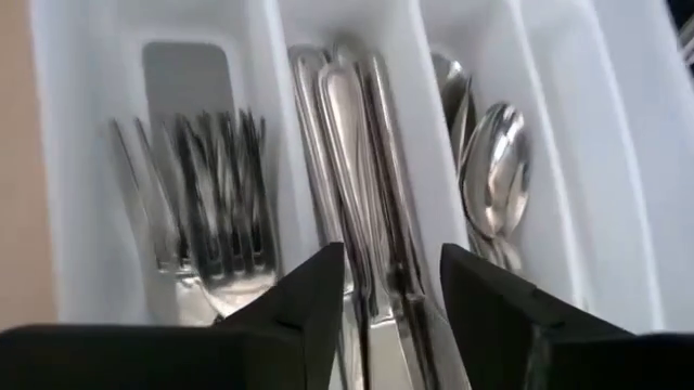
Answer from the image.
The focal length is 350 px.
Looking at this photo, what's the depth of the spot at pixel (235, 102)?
5.8 in.

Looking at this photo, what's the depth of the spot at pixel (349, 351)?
5.6 in.

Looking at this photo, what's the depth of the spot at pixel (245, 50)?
5.8 in.

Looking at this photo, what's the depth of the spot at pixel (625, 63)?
9.1 in.

